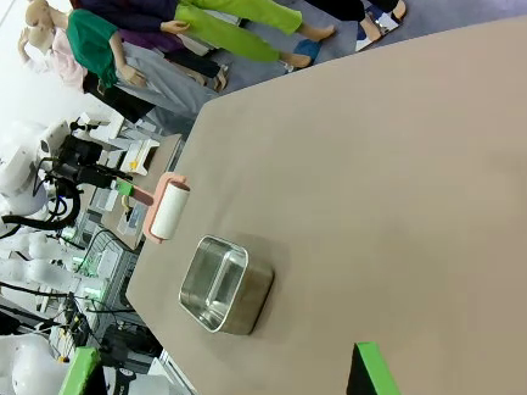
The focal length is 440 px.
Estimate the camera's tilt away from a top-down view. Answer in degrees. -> 62°
